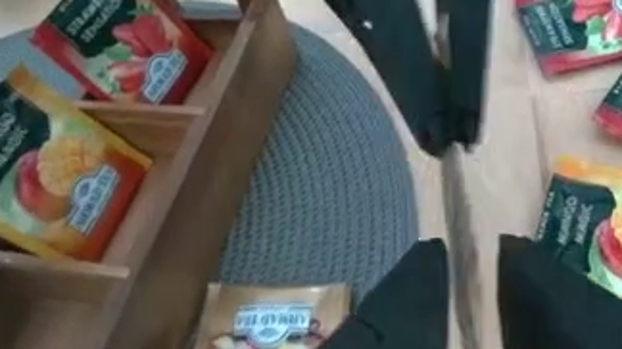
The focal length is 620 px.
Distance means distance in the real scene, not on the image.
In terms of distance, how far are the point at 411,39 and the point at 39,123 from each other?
0.695ft

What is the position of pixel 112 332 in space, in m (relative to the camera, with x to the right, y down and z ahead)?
(-0.068, 0.055, 0.234)

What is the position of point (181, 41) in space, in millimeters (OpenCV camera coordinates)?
(-69, -73, 351)

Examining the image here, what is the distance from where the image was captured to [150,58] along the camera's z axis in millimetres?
340

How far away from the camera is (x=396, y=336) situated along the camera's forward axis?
0.069m

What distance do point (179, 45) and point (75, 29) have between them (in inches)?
2.09

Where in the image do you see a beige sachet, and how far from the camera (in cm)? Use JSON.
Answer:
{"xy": [256, 336], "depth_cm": 26.0}

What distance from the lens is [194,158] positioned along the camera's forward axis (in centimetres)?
27.1

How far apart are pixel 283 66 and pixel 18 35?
0.736 feet

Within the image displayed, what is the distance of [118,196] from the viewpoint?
31.1 centimetres

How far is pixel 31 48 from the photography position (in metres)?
0.448

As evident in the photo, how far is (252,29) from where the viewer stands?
0.311 meters

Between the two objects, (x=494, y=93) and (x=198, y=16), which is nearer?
(x=494, y=93)

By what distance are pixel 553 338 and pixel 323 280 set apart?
8.10 inches

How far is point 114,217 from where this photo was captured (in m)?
0.308

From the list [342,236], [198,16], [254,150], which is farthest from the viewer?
[198,16]

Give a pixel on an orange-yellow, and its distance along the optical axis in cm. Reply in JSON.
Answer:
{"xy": [31, 162], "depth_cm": 28.8}

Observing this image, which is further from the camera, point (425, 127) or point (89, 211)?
point (89, 211)

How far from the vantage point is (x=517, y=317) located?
0.087 metres
